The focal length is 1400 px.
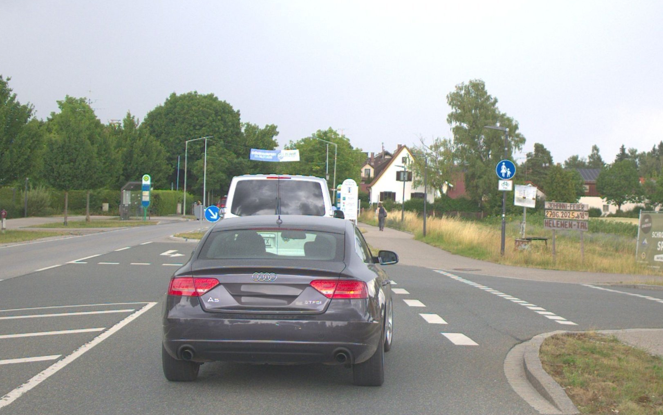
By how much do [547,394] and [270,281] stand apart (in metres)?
2.55

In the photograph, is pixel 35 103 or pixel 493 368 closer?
pixel 493 368

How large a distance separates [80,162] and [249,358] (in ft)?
224

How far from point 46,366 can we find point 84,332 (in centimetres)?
316

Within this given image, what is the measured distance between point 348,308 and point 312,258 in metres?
0.51

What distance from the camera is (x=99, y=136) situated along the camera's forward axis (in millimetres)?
78387

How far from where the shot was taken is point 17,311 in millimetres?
18718

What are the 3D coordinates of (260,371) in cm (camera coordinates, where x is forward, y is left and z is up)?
(1089, 56, -127)

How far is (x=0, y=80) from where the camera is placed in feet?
194

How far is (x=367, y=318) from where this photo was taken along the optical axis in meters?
10.5

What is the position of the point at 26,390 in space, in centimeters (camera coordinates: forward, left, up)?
(1097, 240, -143)

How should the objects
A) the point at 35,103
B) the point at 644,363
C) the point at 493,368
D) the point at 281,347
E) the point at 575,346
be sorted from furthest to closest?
the point at 35,103 > the point at 575,346 > the point at 644,363 > the point at 493,368 > the point at 281,347

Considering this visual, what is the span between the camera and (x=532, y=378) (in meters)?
12.5

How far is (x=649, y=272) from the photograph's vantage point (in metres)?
37.7

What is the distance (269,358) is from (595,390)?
2617 millimetres

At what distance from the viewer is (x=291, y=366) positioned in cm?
1042

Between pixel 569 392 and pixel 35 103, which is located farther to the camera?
pixel 35 103

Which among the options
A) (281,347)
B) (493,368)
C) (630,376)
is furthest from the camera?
(493,368)

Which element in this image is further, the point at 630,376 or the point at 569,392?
the point at 630,376

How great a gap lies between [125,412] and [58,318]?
7826mm

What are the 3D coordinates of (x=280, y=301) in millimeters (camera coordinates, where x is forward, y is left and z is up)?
(10556, 386, -701)

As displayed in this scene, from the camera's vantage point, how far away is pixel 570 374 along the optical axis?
12155 mm

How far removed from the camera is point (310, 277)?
10.5 m
